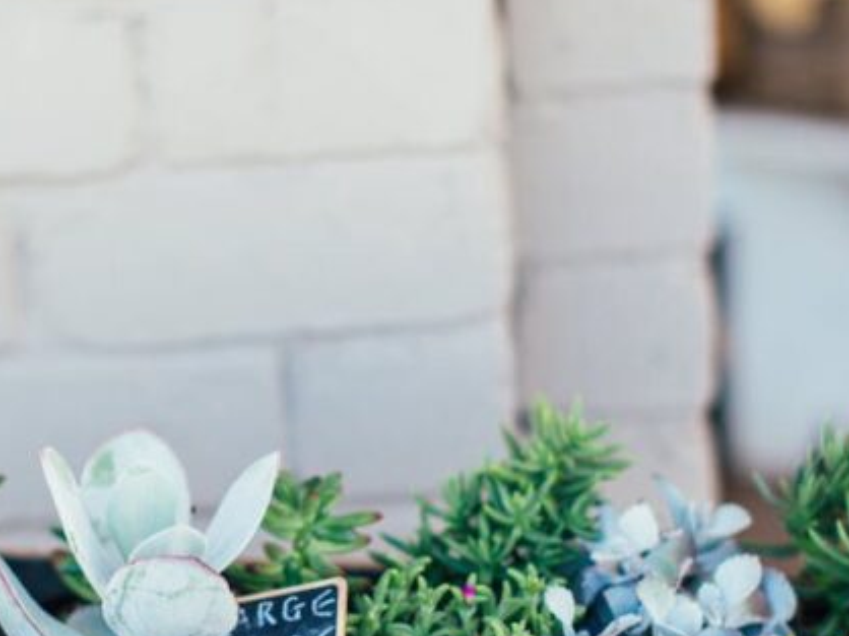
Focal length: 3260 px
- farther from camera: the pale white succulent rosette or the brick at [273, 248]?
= brick
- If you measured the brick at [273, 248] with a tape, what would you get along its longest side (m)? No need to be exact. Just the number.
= 0.2
